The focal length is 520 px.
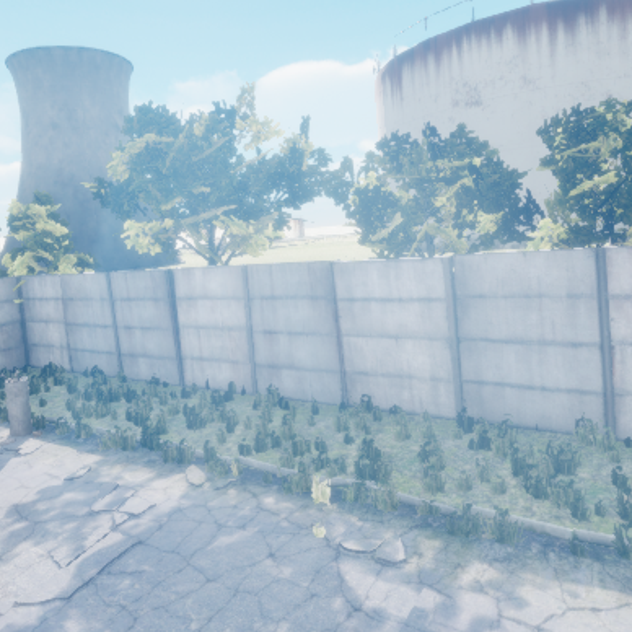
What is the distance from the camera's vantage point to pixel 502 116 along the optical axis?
6714 cm

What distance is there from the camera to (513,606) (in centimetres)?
654

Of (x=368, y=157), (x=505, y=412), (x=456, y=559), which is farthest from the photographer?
(x=368, y=157)

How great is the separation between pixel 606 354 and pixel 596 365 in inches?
12.1

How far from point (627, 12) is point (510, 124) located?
18.2m

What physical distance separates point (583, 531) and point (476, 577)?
1.74 metres

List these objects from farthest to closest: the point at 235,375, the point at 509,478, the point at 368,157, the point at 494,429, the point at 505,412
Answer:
1. the point at 368,157
2. the point at 235,375
3. the point at 505,412
4. the point at 494,429
5. the point at 509,478

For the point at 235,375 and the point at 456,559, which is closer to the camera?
the point at 456,559

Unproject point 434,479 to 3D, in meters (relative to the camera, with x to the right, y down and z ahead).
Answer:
(1.95, 2.66, 9.13)

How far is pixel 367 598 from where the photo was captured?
683 cm

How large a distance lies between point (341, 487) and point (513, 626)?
377 centimetres

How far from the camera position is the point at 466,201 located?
17.3m

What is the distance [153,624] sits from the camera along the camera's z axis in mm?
6635

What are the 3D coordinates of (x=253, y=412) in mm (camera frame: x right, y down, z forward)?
(-1632, 2420, 13765)

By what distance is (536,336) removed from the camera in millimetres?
10968

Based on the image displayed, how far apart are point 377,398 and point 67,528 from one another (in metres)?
7.16

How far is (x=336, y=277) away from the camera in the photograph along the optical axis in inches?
506

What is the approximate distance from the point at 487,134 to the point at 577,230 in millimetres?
62495

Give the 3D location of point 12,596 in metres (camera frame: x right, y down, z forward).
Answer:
(-4.07, 3.70, 7.30)

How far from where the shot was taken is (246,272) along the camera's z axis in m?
14.5

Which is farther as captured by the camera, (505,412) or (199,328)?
(199,328)

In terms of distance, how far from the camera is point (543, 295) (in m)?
10.7

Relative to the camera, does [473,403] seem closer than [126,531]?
No
